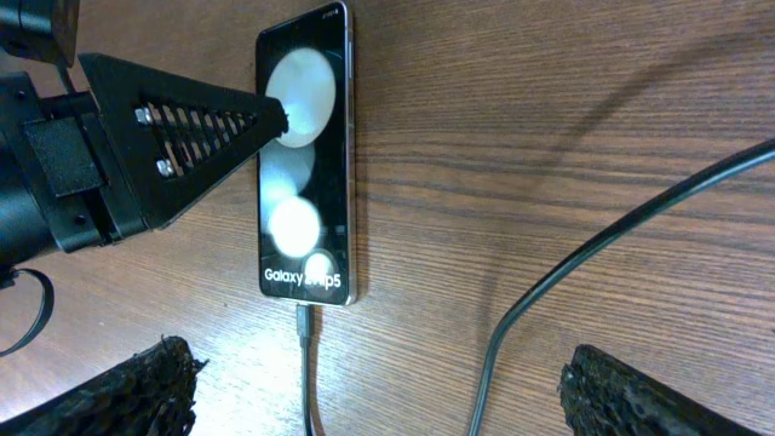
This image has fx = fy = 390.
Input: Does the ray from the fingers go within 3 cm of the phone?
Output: Nope.
